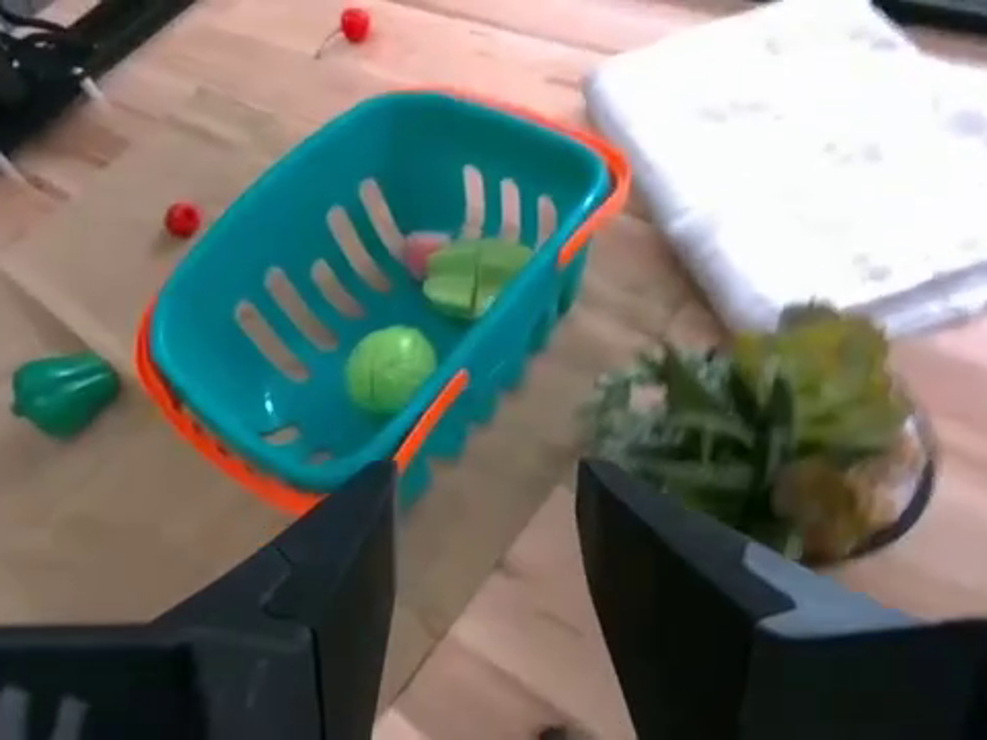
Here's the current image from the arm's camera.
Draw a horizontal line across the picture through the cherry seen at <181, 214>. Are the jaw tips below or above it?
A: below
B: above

A

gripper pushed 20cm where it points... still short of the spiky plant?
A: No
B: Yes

A

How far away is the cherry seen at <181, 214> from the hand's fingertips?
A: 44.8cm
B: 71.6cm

A

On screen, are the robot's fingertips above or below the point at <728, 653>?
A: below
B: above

B

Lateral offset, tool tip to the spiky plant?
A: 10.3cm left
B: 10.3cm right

B

